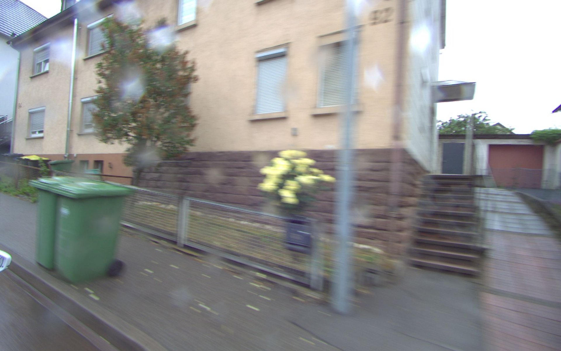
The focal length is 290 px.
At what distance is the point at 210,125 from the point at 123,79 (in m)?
2.23

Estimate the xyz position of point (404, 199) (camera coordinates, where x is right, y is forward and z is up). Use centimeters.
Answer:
(217, 512, -28)

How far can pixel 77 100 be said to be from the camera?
11.4 metres

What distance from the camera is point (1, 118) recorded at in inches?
732

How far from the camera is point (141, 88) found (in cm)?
608

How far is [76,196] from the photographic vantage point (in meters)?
2.99

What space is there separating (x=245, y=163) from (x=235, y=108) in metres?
1.39

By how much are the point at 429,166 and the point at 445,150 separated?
23.6 ft

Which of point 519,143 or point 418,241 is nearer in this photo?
point 418,241

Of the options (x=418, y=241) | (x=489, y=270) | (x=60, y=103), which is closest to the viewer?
(x=489, y=270)

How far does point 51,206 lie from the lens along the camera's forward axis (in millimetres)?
3360

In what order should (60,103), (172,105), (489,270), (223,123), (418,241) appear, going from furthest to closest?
(60,103) > (223,123) > (172,105) > (418,241) > (489,270)

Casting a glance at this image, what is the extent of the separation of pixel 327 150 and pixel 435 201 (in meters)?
3.05

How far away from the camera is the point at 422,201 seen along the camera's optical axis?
664 cm

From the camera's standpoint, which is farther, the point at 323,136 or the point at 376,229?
the point at 323,136

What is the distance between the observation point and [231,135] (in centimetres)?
726

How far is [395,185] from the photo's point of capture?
5.06 meters

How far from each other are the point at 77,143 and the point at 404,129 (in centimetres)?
1183

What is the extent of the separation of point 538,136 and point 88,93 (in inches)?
796

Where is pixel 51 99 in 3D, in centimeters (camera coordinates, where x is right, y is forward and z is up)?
(-1008, 1263, 355)

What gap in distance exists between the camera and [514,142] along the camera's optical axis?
1470 centimetres

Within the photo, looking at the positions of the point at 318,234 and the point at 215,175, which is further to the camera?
the point at 215,175

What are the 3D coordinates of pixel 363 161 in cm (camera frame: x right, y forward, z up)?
(154, 548, 39)
